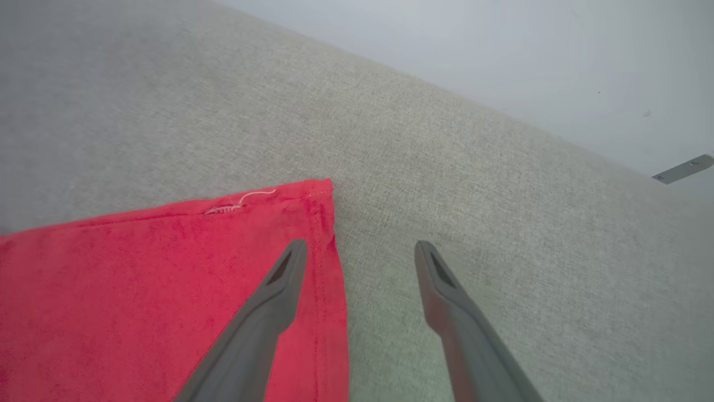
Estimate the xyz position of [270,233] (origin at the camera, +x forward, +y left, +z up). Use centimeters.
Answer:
(16.6, 5.2, -2.0)

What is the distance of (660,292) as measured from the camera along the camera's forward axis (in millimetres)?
189

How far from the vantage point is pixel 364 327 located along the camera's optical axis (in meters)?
0.156

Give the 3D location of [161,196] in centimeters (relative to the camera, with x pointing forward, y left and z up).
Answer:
(17.2, 12.4, 0.3)

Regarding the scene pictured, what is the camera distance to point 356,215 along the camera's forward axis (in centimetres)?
17.9

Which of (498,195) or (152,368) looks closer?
(152,368)

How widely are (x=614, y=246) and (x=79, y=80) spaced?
0.422 meters

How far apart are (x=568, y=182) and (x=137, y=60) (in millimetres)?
354

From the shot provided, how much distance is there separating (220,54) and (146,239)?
0.155 meters

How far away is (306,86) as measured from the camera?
0.715 ft

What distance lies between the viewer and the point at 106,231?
0.160 metres

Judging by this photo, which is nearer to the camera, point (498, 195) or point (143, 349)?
point (143, 349)

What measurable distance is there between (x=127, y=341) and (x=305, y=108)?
0.180 metres

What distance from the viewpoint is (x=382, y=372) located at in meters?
0.150

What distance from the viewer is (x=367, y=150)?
0.656 feet

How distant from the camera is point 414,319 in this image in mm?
161

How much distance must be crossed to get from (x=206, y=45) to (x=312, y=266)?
205mm

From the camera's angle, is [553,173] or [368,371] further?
[553,173]

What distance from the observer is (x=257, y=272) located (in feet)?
0.517

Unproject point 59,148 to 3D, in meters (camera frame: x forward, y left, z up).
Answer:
(0.179, 0.202, 0.035)

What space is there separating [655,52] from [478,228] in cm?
25.9
